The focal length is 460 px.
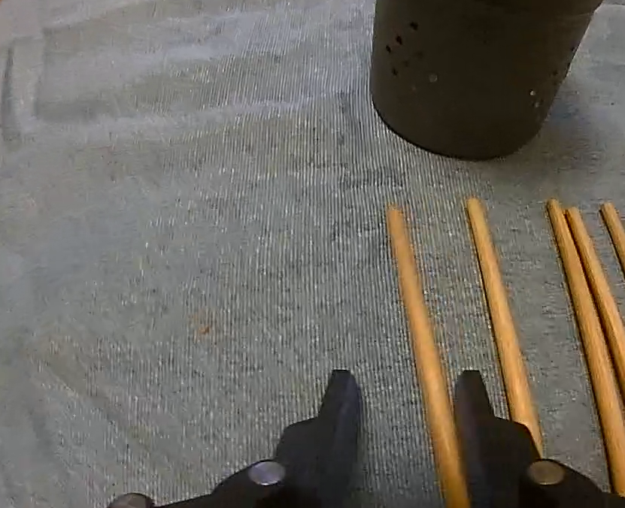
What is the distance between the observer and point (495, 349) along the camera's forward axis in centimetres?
12.5

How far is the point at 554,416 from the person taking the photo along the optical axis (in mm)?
113

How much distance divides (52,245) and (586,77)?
0.243 meters

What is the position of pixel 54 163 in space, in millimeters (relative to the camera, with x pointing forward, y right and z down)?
(178, -115, -39)

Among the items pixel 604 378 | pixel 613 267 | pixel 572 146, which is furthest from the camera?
pixel 572 146

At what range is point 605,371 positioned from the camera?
0.114 meters

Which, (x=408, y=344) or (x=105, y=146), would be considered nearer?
(x=408, y=344)

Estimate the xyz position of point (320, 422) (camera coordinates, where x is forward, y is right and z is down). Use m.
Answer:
(0.098, 0.001, 0.037)

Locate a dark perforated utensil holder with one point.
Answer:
(485, 3)

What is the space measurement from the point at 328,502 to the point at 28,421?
11.1 cm

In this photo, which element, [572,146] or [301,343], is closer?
[301,343]

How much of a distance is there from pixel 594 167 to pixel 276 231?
124mm

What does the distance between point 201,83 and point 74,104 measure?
67 millimetres

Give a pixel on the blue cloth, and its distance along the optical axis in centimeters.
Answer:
(146,216), 15.9 centimeters

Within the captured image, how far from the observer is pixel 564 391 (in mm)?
116

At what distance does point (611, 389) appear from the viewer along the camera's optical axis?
0.110 m

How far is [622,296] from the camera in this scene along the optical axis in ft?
0.420

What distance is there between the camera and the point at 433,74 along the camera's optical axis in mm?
135

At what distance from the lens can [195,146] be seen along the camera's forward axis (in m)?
0.172
